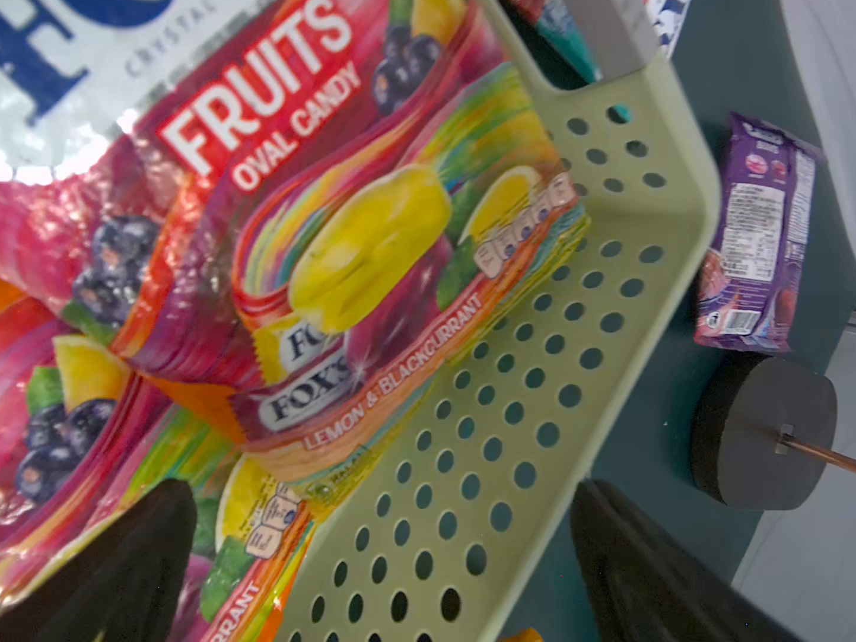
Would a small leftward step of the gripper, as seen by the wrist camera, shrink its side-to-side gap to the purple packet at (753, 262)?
no
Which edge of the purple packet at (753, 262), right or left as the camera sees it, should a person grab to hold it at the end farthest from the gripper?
right
